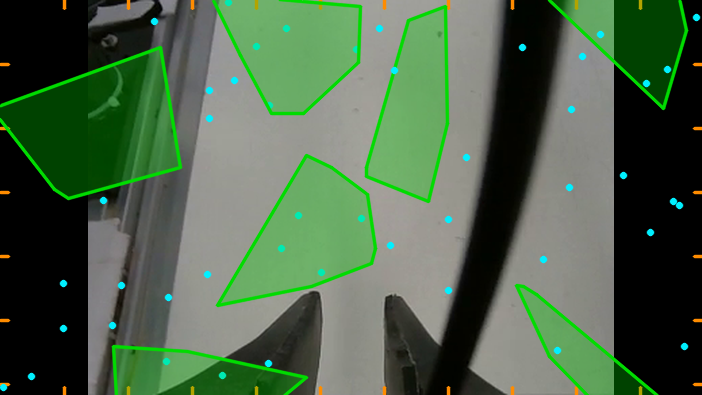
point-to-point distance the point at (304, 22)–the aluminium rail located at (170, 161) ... 0.18 meters.
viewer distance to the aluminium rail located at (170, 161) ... 0.45 meters.
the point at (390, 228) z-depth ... 0.37 meters.
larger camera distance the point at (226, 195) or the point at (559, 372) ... The point at (226, 195).
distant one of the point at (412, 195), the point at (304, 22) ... The point at (304, 22).
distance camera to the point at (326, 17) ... 0.50 meters.
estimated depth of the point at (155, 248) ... 0.40 meters.
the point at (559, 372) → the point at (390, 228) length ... 0.15 meters.
